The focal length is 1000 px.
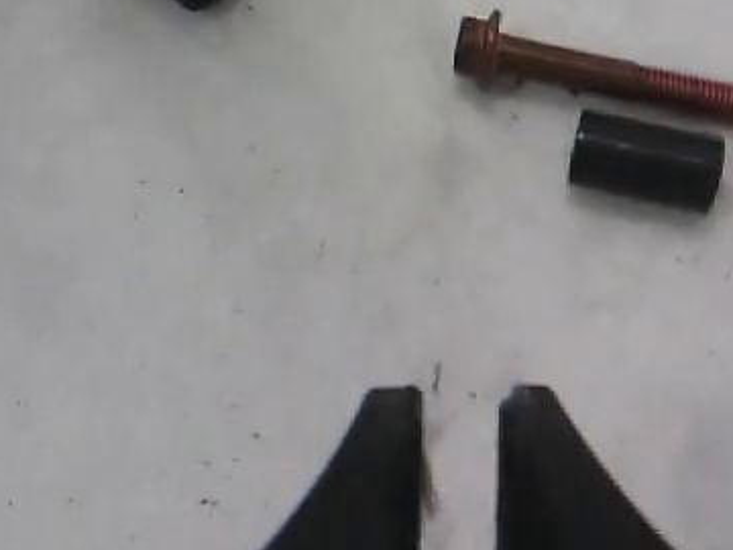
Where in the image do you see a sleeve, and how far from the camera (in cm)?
[648,157], 21.8 cm

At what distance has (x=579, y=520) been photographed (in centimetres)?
8.2

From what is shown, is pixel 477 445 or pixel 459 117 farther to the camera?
pixel 459 117

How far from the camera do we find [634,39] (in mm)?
237

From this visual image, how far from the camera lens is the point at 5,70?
0.831 feet

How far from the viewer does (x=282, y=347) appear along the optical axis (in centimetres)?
23.6

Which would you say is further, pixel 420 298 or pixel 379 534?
pixel 420 298

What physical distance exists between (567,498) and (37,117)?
20.0cm

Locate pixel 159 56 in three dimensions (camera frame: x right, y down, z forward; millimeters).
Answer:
(-52, -55, 250)

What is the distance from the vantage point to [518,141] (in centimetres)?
23.7

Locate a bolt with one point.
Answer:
(607, 74)

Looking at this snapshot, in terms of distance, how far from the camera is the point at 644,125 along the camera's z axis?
8.65 inches

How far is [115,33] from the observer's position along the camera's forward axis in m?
0.252

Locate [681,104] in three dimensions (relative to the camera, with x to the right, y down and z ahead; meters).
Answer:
(0.075, -0.040, 0.230)

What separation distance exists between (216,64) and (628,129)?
0.337 feet

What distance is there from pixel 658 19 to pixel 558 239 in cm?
6.1

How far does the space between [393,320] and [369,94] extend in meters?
0.056

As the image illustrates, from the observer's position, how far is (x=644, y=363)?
0.746ft
